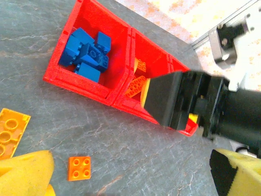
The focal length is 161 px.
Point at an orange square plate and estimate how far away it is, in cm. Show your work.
Pixel: (79, 168)
Edge pixels: (67, 168), (91, 168)
Size in the image = 91 - 67 = 24 px
True size ≈ 3.3 cm
Depth = focal length × true size / size in the image = 161 × 3.3 / 24 = 22.1 cm
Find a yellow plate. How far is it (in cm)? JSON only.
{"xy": [10, 131], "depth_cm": 19.2}
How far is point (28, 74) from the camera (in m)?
0.25
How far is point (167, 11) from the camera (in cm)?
62.9
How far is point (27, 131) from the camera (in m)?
0.22
